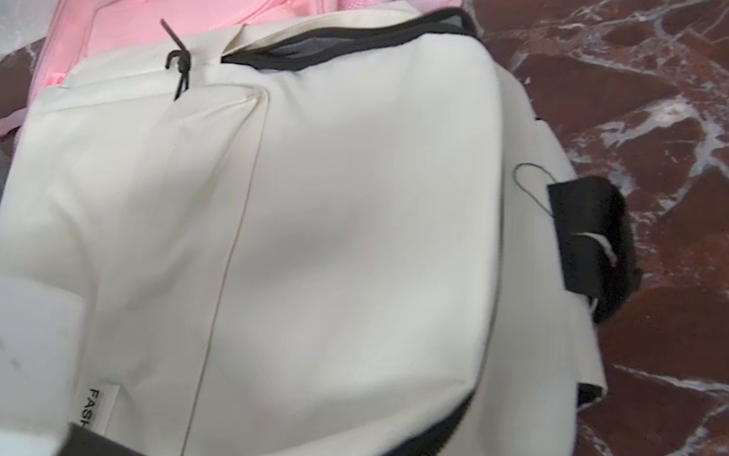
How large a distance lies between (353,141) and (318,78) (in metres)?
0.054

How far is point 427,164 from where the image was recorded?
0.219 meters

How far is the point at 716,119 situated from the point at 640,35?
7.3 cm

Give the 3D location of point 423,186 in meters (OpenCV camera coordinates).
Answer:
(0.025, -0.017, 0.216)

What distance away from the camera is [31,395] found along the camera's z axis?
7.5cm

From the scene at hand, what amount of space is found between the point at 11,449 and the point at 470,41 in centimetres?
22.1

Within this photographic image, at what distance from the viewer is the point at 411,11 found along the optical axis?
0.891 feet

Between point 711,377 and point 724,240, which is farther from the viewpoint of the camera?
point 724,240

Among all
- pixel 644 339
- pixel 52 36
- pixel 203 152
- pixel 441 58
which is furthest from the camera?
pixel 52 36

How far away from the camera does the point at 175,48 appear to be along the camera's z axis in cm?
33.0

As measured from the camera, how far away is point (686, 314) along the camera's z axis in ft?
0.869

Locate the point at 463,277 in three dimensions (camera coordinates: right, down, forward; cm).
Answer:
(3.5, 1.7, 18.2)

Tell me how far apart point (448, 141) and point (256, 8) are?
0.852 ft

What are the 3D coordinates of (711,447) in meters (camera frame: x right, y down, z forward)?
(0.162, 0.096, 0.240)

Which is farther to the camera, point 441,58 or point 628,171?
point 628,171

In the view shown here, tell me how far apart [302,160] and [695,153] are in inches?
8.87

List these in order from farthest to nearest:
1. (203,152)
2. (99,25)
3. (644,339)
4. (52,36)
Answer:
(52,36), (99,25), (203,152), (644,339)

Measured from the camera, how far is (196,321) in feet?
0.824

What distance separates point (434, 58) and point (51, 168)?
0.867 ft

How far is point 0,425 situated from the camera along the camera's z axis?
0.228 ft

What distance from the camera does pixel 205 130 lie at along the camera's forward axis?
0.971 feet

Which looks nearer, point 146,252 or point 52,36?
point 146,252

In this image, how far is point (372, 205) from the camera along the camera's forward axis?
0.229 meters
